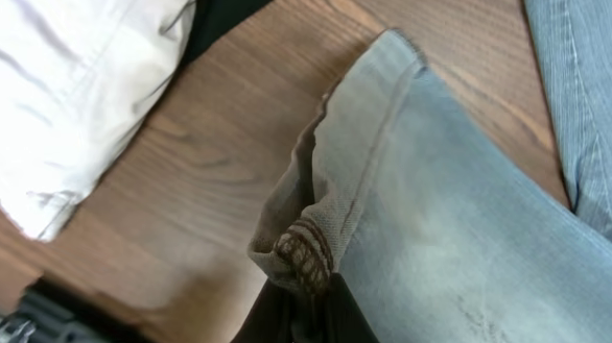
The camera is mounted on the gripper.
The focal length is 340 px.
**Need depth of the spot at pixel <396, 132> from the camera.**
26.5 cm

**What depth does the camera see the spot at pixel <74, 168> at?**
28.0 cm

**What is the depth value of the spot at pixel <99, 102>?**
25.4 cm

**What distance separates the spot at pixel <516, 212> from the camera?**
27.3 cm

